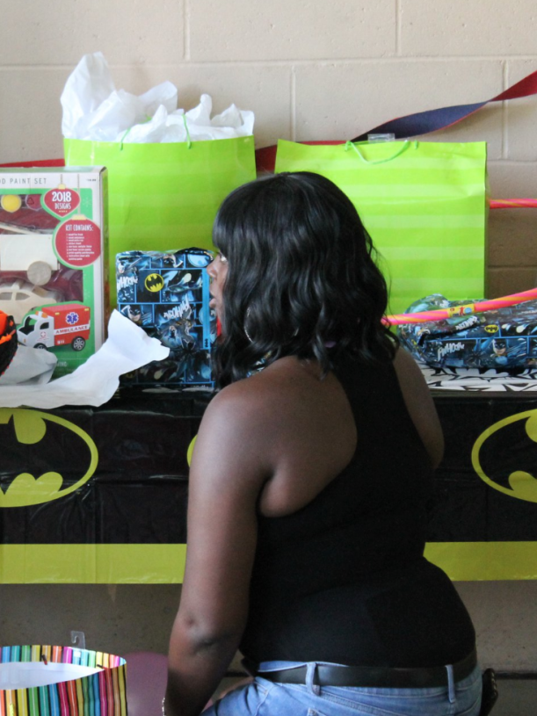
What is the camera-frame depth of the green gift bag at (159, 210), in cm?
444.9
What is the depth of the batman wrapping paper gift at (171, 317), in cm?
426.2
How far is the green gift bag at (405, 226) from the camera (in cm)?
442.6
